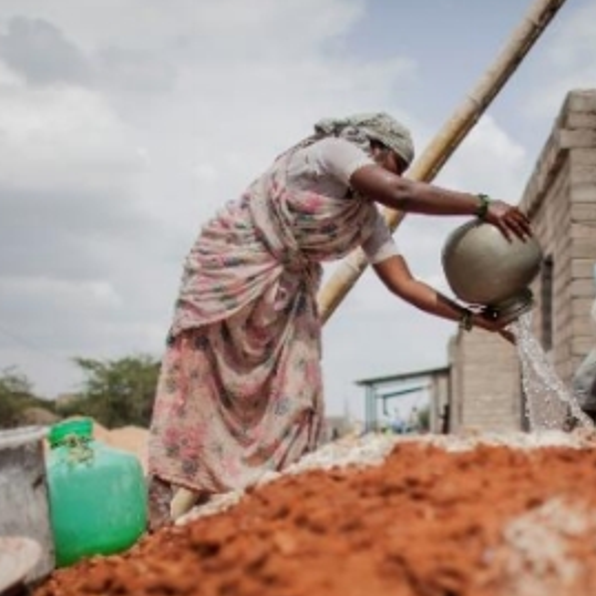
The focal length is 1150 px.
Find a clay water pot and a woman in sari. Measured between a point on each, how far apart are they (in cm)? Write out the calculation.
Clay water pot: pixel (492, 269), depth ≈ 330.8 cm
Woman in sari: pixel (278, 313), depth ≈ 321.3 cm
Offset in the image plane ≈ 62.9 cm
Depth offset = 330.8 − 321.3 = 9.5 cm
Distance = √(offset in the image plane² + depth offset²) = √(62.9² + 9.5²) = 63.6 cm
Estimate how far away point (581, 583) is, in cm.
199.2
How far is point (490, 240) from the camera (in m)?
3.293
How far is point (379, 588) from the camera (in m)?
2.025
